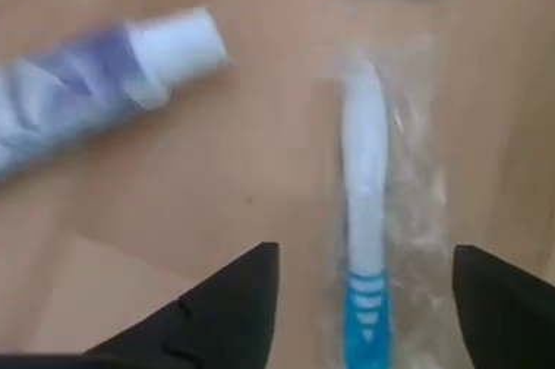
the soft white toothpaste tube seen at x=43, y=95 fingertip range = 0.10 m
fingertip advance needed to reach the slim white toothbrush seen at x=362, y=223 = 0.03 m
